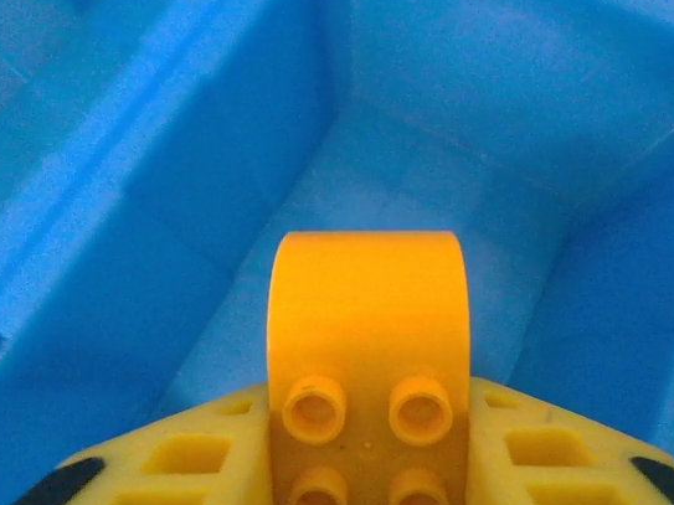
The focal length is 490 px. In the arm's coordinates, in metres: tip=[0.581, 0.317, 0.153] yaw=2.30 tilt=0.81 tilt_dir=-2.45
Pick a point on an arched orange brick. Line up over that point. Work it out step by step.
Arched orange brick: at (366, 310)
Spot straight below the gripper: (367, 406)
Gap right in the picture ≈ -0.001 m
Gap up in the picture ≈ 0.013 m
Picture right, in the arm's axes = (cos(yaw), sin(yaw)) = (cos(2.30), sin(2.30)) = (-0.666, 0.746)
Picture up, in the arm's axes = (-sin(yaw), cos(yaw)) = (-0.746, -0.666)
Move = gap right × picture right + gap up × picture up = -0.001 × (-0.666, 0.746) + 0.013 × (-0.746, -0.666) = (-0.009, -0.009) m
New position = tip + move = (0.581, 0.317) + (-0.009, -0.009) = (0.572, 0.308) m
Length of the move = √((-0.009)² + (-0.009)²) = 0.013 m
Lined up before the move (within 0.02 m)? 0.013 < 0.02, so yes
